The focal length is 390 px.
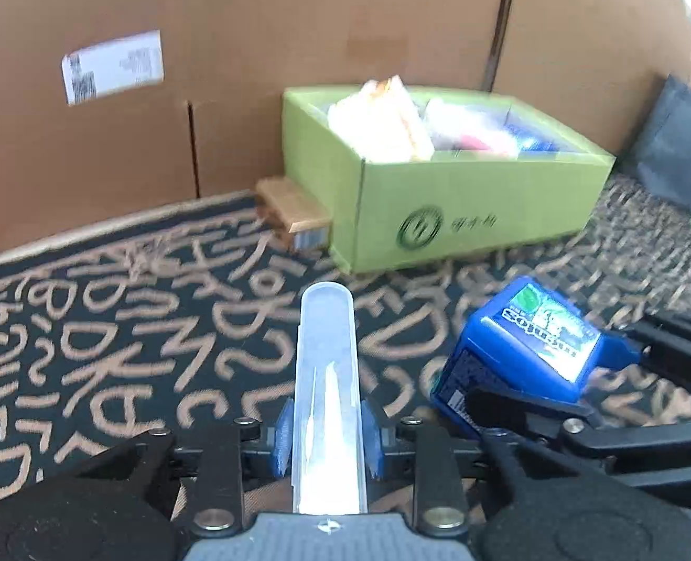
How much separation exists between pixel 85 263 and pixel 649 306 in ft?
1.49

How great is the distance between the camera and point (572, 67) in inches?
16.05

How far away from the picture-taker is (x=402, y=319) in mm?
222

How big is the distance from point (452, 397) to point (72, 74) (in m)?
0.32

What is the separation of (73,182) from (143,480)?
0.944 feet

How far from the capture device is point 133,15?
202 millimetres

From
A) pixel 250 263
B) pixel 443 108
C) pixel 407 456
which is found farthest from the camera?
pixel 443 108

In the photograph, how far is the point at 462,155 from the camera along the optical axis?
0.22m

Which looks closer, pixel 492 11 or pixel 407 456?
pixel 407 456

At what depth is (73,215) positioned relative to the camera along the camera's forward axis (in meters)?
0.27

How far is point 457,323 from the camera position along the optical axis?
8.86 inches

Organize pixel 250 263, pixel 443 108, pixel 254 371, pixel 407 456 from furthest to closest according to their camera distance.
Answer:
pixel 443 108 → pixel 250 263 → pixel 254 371 → pixel 407 456

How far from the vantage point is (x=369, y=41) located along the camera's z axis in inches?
11.79

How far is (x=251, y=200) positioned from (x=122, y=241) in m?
0.11

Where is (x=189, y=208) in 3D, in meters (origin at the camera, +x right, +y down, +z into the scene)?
(-0.129, -0.062, 0.305)

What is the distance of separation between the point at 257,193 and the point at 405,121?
12.9 centimetres

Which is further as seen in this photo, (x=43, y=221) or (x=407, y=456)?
(x=43, y=221)

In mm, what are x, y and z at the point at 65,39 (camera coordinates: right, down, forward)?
(-196, -182, 185)

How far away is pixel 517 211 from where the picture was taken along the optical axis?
27.4 centimetres

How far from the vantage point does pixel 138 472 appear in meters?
0.07

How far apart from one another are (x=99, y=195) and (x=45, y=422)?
20.3 cm

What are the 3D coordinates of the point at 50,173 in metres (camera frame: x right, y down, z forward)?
(-0.233, -0.093, 0.237)

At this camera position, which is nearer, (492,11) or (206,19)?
(206,19)
